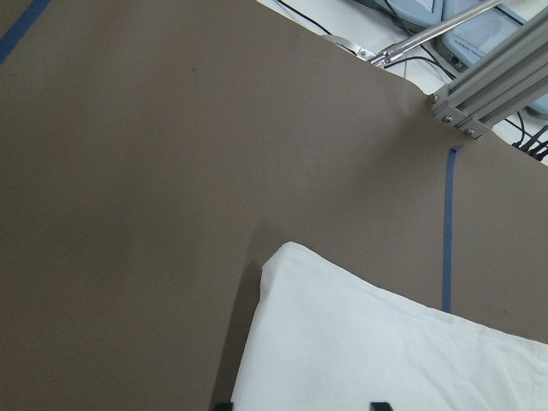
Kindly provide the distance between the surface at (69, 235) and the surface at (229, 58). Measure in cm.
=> Approximately 20.2 cm.
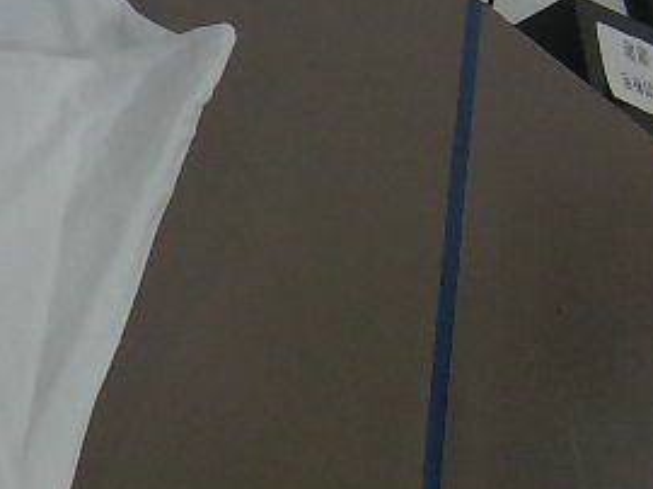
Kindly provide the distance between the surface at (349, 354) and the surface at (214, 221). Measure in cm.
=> Approximately 7.5 cm.
